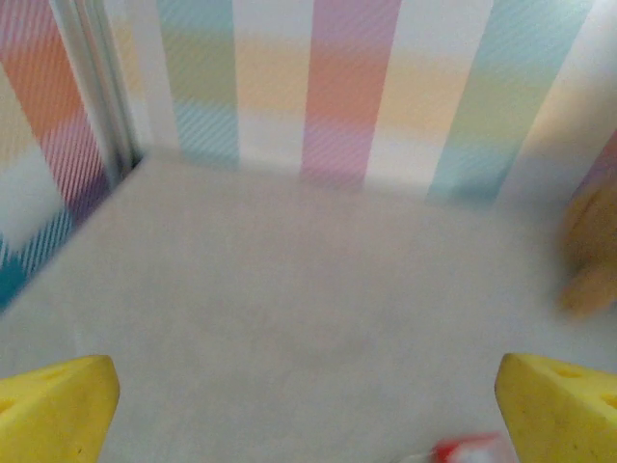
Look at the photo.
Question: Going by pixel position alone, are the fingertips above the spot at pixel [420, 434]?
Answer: yes

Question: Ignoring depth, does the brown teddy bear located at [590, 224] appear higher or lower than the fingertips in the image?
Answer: higher

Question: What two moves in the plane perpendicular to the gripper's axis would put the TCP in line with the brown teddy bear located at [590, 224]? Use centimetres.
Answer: right: 28.6 centimetres, down: 8.4 centimetres

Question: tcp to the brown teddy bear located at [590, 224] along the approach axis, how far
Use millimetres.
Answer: 271 millimetres

